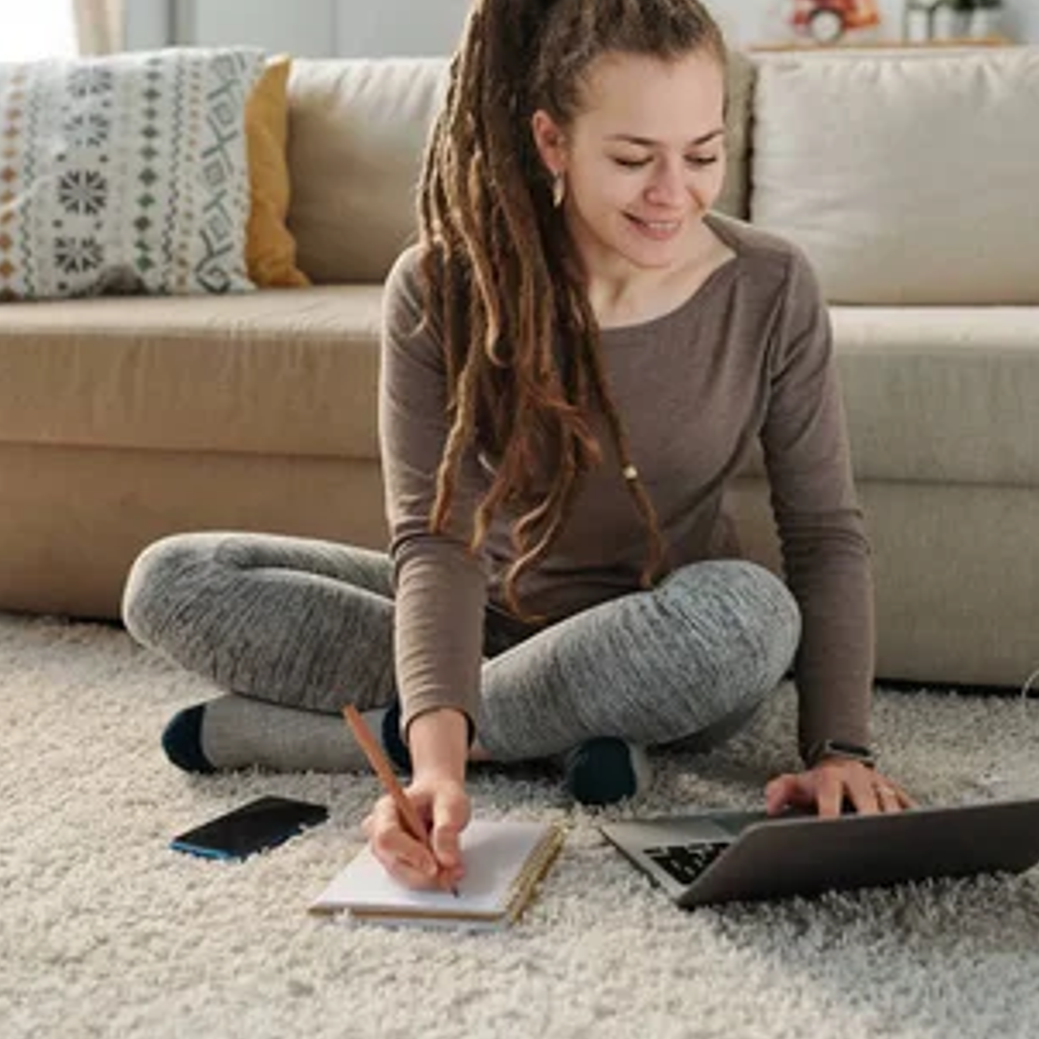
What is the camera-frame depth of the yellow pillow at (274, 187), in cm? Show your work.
Opposite edges: (266, 61), (283, 290)
Actual size across the view: about 34.7 cm
Apparent size = sqrt((283 - 266)^2 + (290 - 61)^2) = 230 px
Focal length: about 1970 px
Distance from the camera = focal length * actual size / apparent size = 1970 * 34.7 / 230 = 297.2 cm
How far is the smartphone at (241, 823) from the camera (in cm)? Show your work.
Opposite edges: (172, 849), (328, 809)
Actual size across the view: about 12.9 cm
Apparent size = sqrt((328 - 172)^2 + (849 - 809)^2) = 161 px
Distance from the camera = focal length * actual size / apparent size = 1970 * 12.9 / 161 = 157.8 cm
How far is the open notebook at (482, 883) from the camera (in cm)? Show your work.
Opposite edges: (311, 911), (563, 822)
Actual size across the view: about 18.8 cm
Apparent size = sqrt((563 - 311)^2 + (911 - 822)^2) = 267 px
Distance from the camera = focal length * actual size / apparent size = 1970 * 18.8 / 267 = 138.7 cm
